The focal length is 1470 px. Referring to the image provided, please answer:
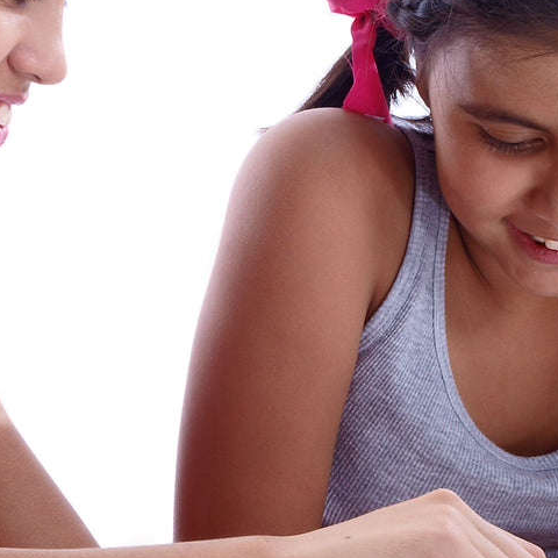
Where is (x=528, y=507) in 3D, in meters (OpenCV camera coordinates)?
(0.20, 0.19, 1.22)

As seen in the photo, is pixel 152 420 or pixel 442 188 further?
pixel 152 420

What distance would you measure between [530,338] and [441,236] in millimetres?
126

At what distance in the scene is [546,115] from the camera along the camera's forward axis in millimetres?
1022

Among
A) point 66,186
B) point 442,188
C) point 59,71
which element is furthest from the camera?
point 66,186

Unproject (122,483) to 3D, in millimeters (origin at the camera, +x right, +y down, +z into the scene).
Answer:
(-265, 346, 2485)

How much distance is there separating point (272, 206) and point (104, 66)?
4.67 feet

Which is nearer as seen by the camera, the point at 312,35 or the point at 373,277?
the point at 373,277

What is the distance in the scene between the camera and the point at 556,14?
3.32 feet

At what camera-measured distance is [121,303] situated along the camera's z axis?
251 centimetres

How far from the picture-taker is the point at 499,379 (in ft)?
4.07

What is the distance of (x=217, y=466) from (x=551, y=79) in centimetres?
37

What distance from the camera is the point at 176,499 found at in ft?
3.80

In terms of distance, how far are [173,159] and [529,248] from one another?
1.49 meters

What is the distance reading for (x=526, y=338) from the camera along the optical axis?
4.11 feet

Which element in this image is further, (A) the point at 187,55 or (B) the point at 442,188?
(A) the point at 187,55

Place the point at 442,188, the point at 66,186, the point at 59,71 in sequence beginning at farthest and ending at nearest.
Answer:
1. the point at 66,186
2. the point at 442,188
3. the point at 59,71

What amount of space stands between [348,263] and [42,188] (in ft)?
4.60

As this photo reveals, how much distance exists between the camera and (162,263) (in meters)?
2.55

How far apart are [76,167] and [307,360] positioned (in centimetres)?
144

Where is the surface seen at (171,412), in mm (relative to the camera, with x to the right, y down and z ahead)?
(-188, 233, 2561)

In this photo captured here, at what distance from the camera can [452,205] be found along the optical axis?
1136 mm

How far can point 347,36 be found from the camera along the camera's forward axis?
8.60 ft
